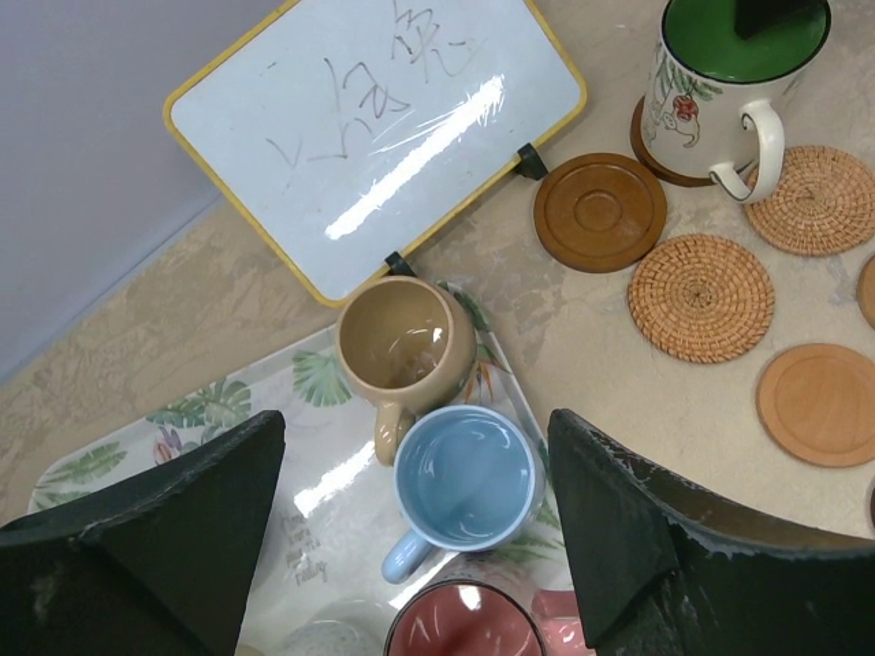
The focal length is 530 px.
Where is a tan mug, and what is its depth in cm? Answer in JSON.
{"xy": [405, 338], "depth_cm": 44.4}
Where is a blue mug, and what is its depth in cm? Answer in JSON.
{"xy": [469, 470], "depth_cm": 41.0}
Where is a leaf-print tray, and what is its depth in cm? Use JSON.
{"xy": [335, 522], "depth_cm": 42.6}
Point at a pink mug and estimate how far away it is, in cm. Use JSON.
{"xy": [481, 607], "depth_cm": 28.1}
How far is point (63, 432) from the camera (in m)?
0.511
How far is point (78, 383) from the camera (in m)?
0.524
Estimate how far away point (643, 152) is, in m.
0.457
